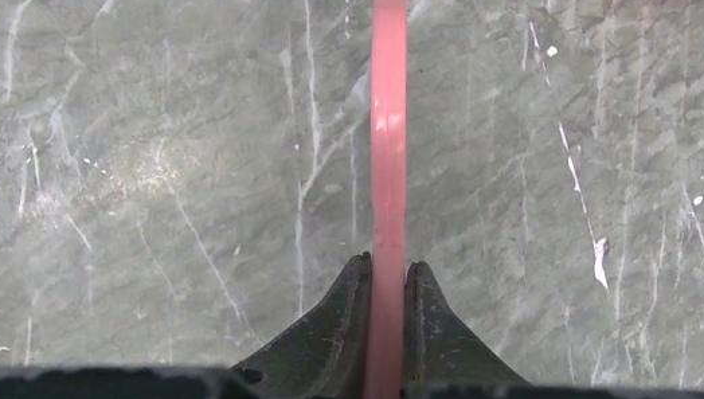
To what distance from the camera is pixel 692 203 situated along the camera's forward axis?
14.20 inches

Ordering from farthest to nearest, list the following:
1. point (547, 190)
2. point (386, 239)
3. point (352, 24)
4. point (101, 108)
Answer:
point (547, 190) → point (352, 24) → point (101, 108) → point (386, 239)

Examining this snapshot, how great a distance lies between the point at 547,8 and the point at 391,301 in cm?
28.9

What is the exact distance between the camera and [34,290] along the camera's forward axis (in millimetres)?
296

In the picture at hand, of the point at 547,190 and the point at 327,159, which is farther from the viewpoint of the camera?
the point at 547,190

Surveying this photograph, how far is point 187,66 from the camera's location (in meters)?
0.307

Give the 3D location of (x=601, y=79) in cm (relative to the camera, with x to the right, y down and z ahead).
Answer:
(15.7, -7.5, 34.8)

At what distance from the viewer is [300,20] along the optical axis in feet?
1.039

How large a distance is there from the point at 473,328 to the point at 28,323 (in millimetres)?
229

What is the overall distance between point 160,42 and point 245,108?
52 mm

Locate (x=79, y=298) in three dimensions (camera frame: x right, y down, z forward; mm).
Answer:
(-132, 49, 299)

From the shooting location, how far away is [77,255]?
0.299 metres

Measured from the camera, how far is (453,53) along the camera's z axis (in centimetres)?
33.1

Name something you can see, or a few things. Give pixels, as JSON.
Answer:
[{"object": "brush", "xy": [390, 148]}]

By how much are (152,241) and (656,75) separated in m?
0.317

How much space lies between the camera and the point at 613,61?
0.350m

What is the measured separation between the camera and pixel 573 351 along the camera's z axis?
1.134 ft

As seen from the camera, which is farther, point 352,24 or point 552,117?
point 552,117
